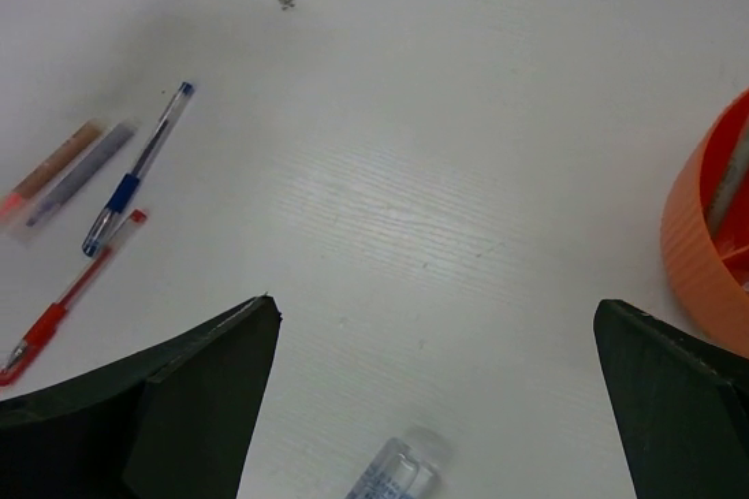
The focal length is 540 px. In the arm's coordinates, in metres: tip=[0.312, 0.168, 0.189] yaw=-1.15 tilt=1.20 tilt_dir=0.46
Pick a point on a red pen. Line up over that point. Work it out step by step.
Red pen: at (37, 338)
Spot straight below the gripper: (470, 373)
Offset right in the picture ≈ -0.292 m
Offset up in the picture ≈ 0.026 m
Picture right, in the arm's axes = (cos(yaw), sin(yaw)) = (cos(-1.15), sin(-1.15)) = (0.408, -0.913)
Picture up, in the arm's axes = (-sin(yaw), cos(yaw)) = (0.913, 0.408)
Move = offset right × picture right + offset up × picture up = -0.292 × (0.408, -0.913) + 0.026 × (0.913, 0.408) = (-0.095, 0.277) m
Goal = tip + move = (0.312, 0.168) + (-0.095, 0.277) = (0.217, 0.445) m
Length of the move = √((-0.095)² + 0.277²) = 0.293 m
Lined up already (within 0.02 m)? 0.293 ≥ 0.02, so no
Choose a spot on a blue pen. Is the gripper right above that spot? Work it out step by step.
Blue pen: at (104, 226)
Spot straight below the gripper: (470, 373)
Offset right in the picture ≈ -0.260 m
Offset up in the picture ≈ 0.105 m
Picture right, in the arm's axes = (cos(yaw), sin(yaw)) = (cos(-1.15), sin(-1.15)) = (0.408, -0.913)
Picture up, in the arm's axes = (-sin(yaw), cos(yaw)) = (0.913, 0.408)
Move = offset right × picture right + offset up × picture up = -0.260 × (0.408, -0.913) + 0.105 × (0.913, 0.408) = (-0.010, 0.280) m
Goal = tip + move = (0.312, 0.168) + (-0.010, 0.280) = (0.302, 0.448) m
Length of the move = √((-0.010)² + 0.280²) = 0.280 m
Lined up (within 0.02 m)? 0.280 ≥ 0.02, so no
